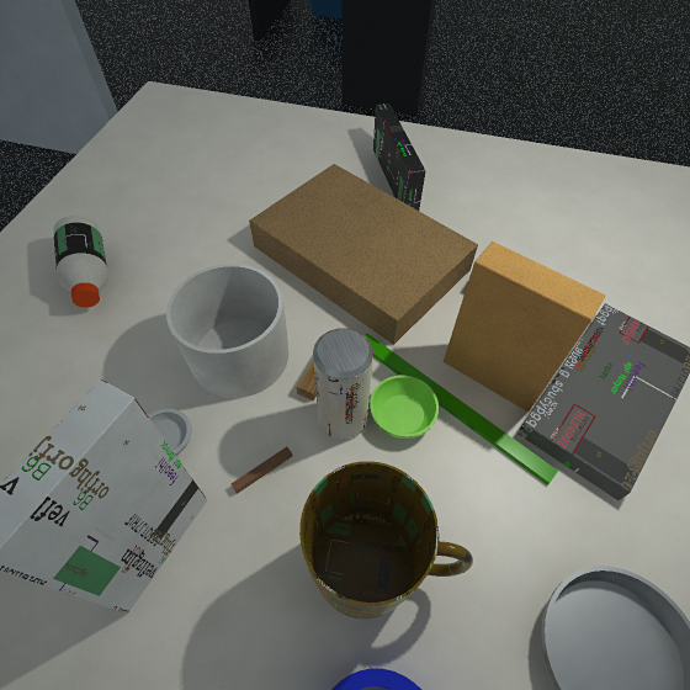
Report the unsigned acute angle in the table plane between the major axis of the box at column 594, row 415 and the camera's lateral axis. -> 50°
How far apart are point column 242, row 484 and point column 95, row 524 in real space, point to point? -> 6.7 inches
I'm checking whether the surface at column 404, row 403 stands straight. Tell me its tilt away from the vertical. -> 90°
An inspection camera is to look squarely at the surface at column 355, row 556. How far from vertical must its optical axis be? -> 0°
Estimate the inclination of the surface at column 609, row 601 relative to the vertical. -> 90°
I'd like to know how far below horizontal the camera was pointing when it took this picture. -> 55°
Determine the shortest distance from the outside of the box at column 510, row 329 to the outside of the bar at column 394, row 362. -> 1.3 inches
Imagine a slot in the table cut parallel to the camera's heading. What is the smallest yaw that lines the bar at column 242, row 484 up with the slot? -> 53°
